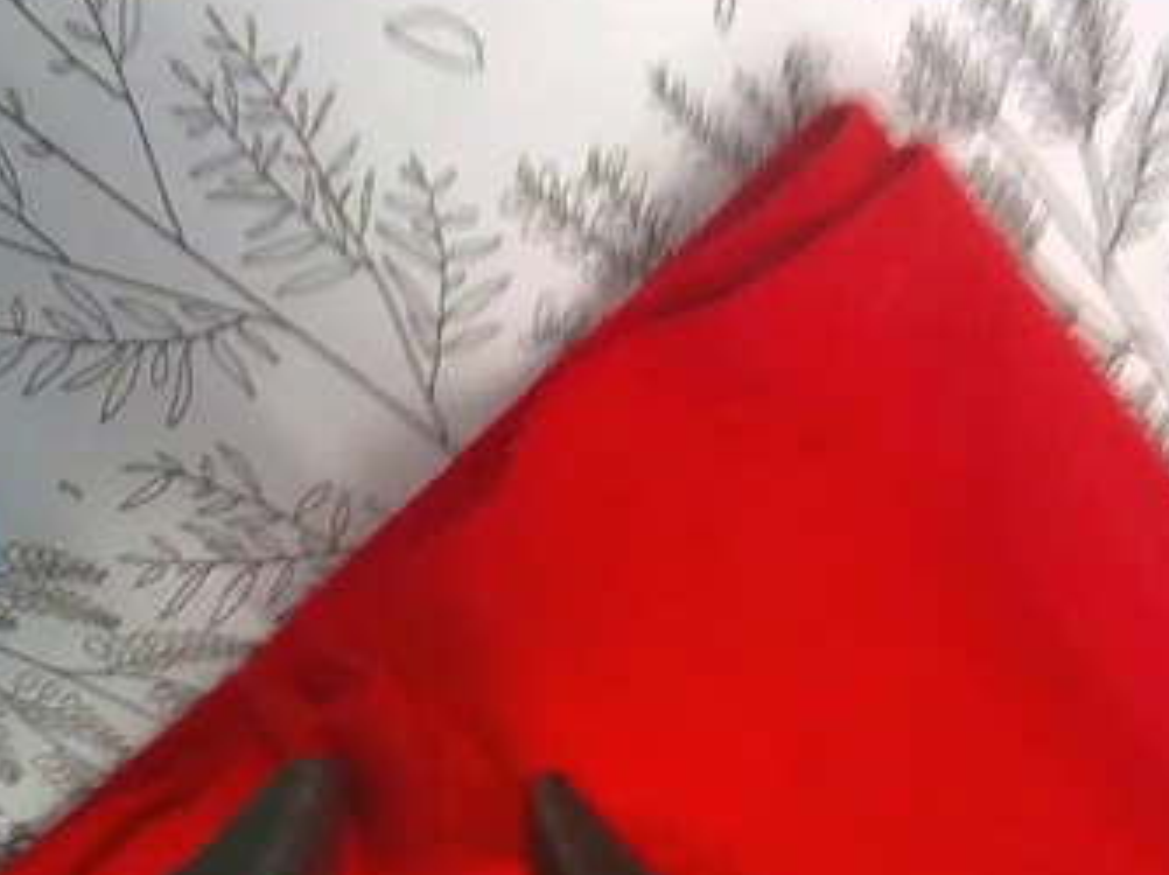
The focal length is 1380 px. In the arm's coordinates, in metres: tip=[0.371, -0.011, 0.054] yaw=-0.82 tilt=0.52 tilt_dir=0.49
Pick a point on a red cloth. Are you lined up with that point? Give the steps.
Red cloth: at (824, 568)
Where the gripper would land: (384, 664)
Error right in the picture ~ 0.060 m
Error up in the picture ~ 0.011 m
Picture right, in the arm's axes = (cos(yaw), sin(yaw)) = (cos(-0.82), sin(-0.82)) = (0.682, -0.731)
Picture up, in the arm's axes = (-sin(yaw), cos(yaw)) = (0.731, 0.682)
Move = error right * picture right + error up * picture up = 0.060 * (0.682, -0.731) + 0.011 * (0.731, 0.682) = (0.049, -0.036) m
New position = tip + move = (0.371, -0.011) + (0.049, -0.036) = (0.420, -0.047) m
Distance to move = sqrt(0.049**2 + (-0.036)**2) = 0.061 m
Lined up (within 0.02 m)? 0.061 >= 0.02, so no
